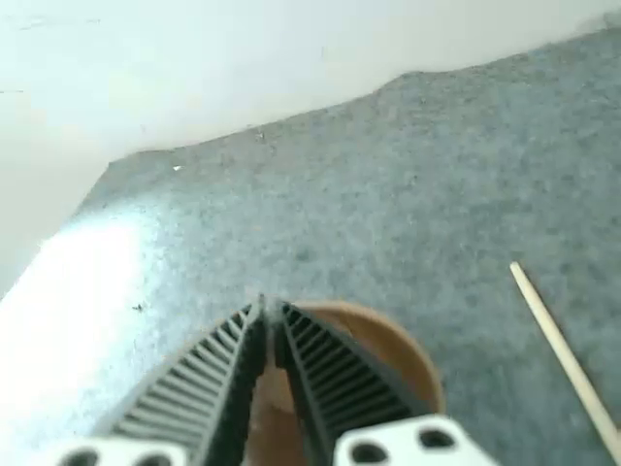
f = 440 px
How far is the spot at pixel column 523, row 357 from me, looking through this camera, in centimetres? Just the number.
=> 21.2
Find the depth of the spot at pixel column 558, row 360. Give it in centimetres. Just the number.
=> 20.6
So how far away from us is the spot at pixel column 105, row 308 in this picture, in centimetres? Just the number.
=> 35.0
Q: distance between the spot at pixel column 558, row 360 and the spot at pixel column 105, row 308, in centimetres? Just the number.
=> 31.0
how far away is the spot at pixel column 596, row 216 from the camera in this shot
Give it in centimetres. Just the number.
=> 25.6
